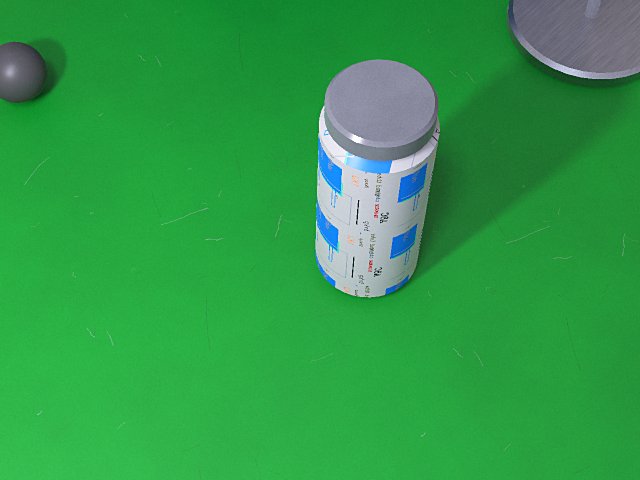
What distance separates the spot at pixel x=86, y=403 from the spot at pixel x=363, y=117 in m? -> 0.229
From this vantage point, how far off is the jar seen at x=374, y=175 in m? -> 0.558
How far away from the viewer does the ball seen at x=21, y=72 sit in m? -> 0.714
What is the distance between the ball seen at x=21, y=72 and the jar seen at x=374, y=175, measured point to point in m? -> 0.279
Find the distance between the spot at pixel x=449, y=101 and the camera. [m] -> 0.751
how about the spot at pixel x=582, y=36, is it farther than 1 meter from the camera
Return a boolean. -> false
